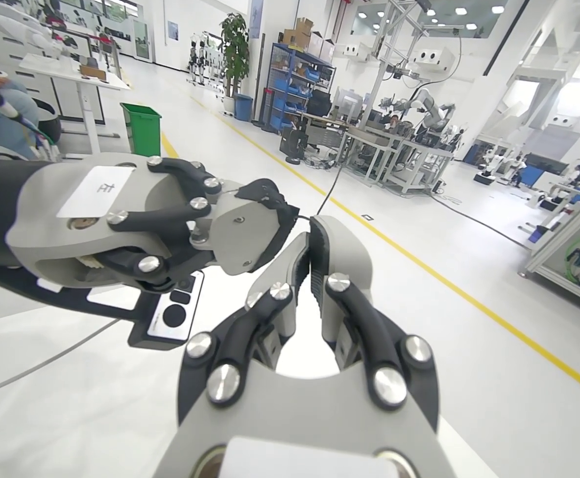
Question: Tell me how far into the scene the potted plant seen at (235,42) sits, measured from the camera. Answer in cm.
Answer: 435.7

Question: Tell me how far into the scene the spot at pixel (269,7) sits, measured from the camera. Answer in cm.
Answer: 395.7

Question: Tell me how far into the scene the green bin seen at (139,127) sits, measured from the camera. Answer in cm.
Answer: 202.8

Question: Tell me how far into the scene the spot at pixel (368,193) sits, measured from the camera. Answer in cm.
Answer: 312.6

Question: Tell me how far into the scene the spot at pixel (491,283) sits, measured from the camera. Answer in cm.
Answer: 187.6

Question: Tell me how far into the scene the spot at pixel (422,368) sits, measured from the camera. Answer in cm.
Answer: 6.1

